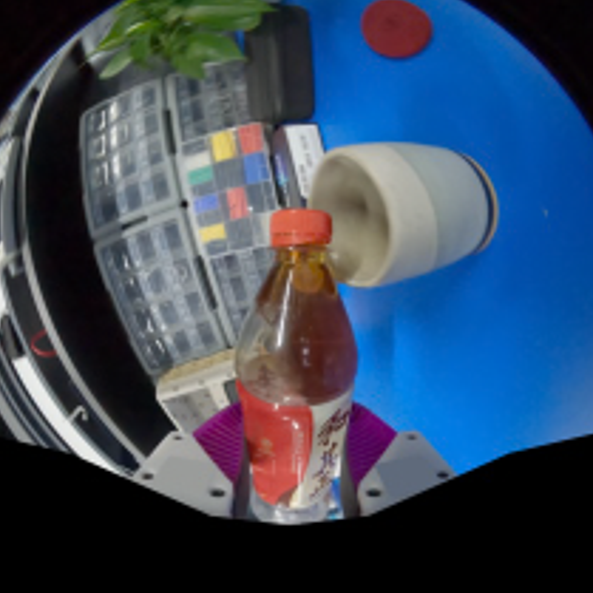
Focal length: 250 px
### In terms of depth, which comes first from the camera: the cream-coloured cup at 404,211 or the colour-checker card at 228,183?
the cream-coloured cup

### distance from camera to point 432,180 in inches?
3.6 in

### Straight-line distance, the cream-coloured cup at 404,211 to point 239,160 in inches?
11.9 in

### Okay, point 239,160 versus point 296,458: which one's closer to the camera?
point 296,458

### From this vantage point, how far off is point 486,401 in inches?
6.2 in

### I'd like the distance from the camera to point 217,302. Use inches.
16.8 in

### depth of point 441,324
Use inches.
8.1 in

